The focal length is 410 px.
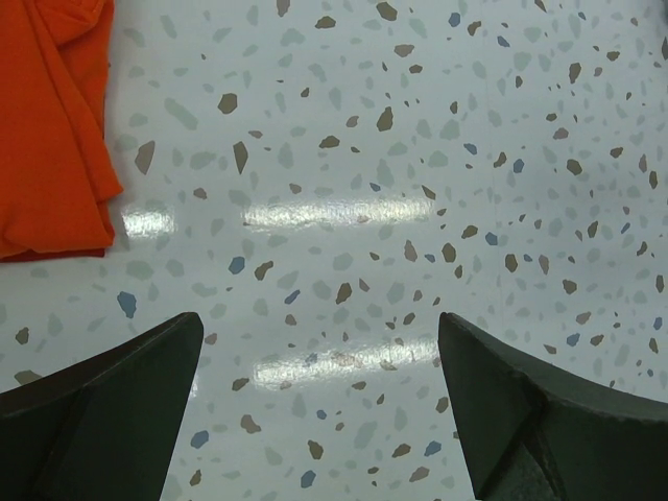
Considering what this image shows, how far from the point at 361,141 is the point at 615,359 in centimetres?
36.6

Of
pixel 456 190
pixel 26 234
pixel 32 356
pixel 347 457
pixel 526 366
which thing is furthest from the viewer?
pixel 456 190

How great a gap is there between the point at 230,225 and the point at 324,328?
119mm

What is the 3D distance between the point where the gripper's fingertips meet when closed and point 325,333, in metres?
0.215

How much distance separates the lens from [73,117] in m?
0.272

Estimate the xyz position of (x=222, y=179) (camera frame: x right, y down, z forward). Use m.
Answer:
(-0.098, -0.062, 0.336)

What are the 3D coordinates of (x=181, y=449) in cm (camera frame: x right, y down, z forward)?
(-12.9, 15.8, 32.6)

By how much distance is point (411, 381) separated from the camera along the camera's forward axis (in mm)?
379

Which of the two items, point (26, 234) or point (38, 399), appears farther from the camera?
point (26, 234)

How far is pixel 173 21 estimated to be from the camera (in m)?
0.327

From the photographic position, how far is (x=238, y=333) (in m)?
0.338

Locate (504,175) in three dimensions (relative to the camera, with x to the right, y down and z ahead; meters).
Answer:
(0.165, -0.079, 0.408)

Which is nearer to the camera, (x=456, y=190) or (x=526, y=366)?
(x=526, y=366)

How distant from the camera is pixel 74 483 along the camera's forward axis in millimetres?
76

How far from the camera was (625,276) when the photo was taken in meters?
0.449

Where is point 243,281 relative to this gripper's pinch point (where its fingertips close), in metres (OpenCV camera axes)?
(-0.073, -0.002, 0.192)

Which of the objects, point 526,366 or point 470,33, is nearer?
point 526,366

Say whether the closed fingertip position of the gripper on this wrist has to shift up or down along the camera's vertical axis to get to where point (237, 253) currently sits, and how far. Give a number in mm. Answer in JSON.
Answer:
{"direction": "up", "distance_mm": 25}

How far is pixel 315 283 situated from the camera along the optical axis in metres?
0.356

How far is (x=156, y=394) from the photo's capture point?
0.110 metres

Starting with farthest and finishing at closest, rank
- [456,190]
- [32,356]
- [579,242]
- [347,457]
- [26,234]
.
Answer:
[579,242] → [456,190] → [347,457] → [32,356] → [26,234]

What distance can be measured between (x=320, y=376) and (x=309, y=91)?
0.250 metres

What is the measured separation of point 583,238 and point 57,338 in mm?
499

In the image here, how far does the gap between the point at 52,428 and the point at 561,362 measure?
1.511 feet

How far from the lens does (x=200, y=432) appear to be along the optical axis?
33.0 centimetres

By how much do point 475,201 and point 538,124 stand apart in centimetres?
11.3

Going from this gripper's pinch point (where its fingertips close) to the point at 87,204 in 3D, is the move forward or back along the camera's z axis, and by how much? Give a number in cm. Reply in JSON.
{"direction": "forward", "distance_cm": 12.7}
